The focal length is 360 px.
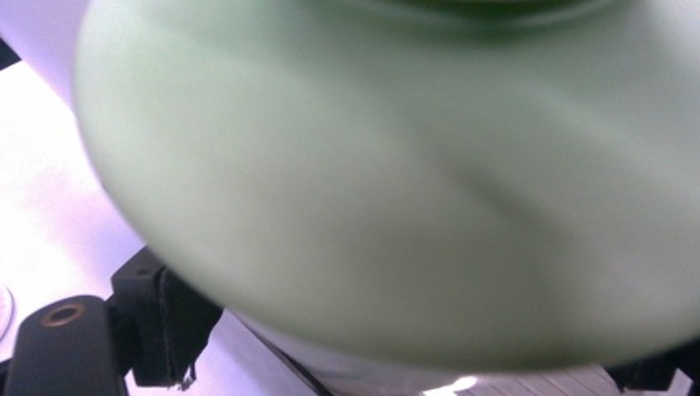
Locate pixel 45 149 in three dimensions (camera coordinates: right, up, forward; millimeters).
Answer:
(-230, 37, 269)

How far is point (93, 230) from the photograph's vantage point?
0.232 m

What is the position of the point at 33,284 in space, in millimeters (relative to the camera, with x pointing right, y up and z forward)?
(-189, -52, 214)

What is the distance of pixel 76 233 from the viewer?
0.760 ft

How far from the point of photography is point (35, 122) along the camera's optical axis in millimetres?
284

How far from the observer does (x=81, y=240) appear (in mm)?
229

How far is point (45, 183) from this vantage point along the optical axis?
252 millimetres

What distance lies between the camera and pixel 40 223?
0.773ft

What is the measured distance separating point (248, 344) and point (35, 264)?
14.7 centimetres

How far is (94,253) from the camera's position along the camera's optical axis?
0.224 m

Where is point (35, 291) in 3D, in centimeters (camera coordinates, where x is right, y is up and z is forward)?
(-18.6, -5.5, 21.1)

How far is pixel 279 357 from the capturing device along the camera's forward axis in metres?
0.191

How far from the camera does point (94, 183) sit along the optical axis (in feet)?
0.828
